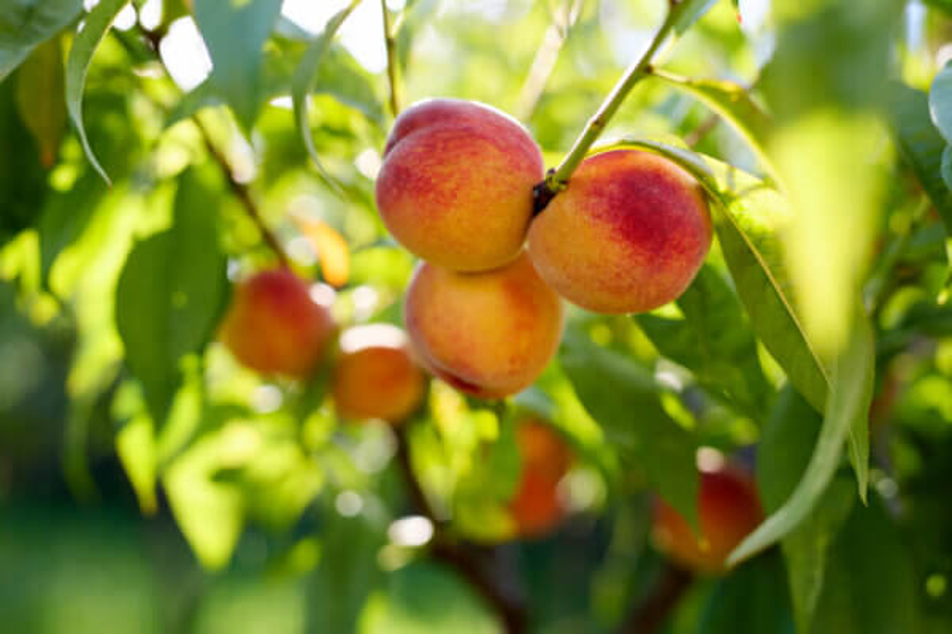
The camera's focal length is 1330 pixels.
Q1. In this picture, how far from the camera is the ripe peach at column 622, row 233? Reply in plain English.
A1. Around 49.3 centimeters.

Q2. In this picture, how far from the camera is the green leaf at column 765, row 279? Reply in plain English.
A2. Around 48.2 centimeters.

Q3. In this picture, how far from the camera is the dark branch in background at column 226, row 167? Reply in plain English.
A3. Around 70.7 centimeters.

